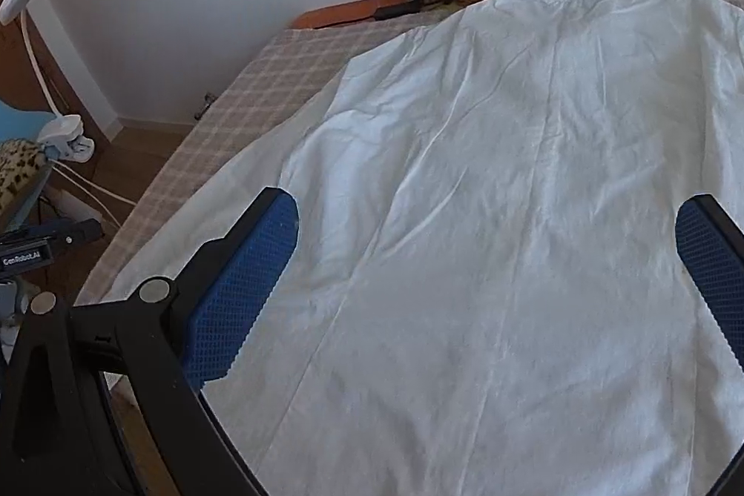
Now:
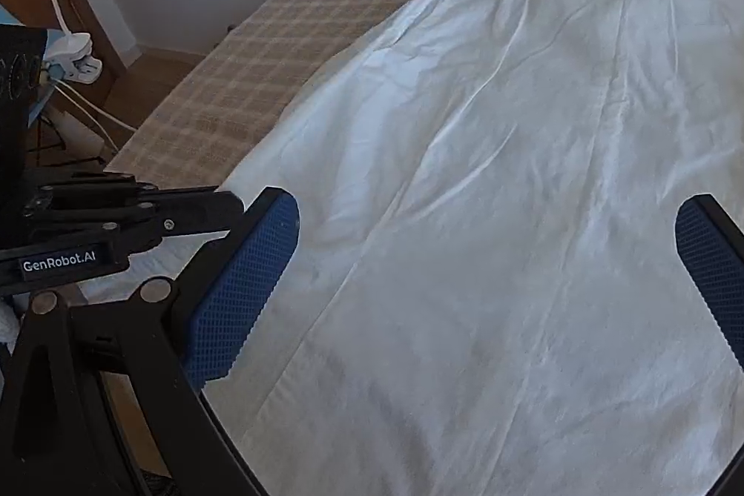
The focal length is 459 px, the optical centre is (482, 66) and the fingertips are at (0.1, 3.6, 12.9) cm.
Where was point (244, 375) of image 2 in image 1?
[262, 398]
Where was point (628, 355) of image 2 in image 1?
[572, 347]
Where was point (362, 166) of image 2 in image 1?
[342, 215]
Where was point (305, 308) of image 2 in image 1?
[308, 339]
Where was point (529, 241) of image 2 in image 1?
[483, 263]
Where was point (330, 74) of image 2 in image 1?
[304, 137]
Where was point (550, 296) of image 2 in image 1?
[503, 305]
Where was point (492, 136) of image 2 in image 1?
[447, 178]
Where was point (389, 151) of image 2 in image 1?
[363, 200]
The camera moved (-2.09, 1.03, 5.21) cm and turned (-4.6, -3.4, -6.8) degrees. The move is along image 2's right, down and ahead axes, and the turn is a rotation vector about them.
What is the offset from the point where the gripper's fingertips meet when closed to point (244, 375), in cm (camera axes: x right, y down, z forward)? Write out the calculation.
Same point in image 1: (262, 398)
Lens distortion: too large to triangulate
Depth by eye ≈ 18.0 cm
Right of the camera ≈ -12.9 cm
Down from the camera ≈ 16.7 cm
From the fingertips = (right, down, depth) − fingertips = (-12.9, 16.7, 18.0) − (0.1, 3.6, 12.9) = (-13.0, 13.1, 5.1) cm
Would closing now pinch that exact spot? no
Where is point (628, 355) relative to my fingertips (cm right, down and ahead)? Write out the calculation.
Same point in image 1: (572, 347)
Lens distortion: too large to triangulate
Depth by eye ≈ 16.6 cm
Right of the camera ≈ 6.5 cm
Down from the camera ≈ 12.8 cm
From the fingertips = (right, down, depth) − fingertips = (6.5, 12.8, 16.6) − (0.1, 3.6, 12.9) = (6.4, 9.2, 3.7) cm
Would closing now pinch that exact spot? no
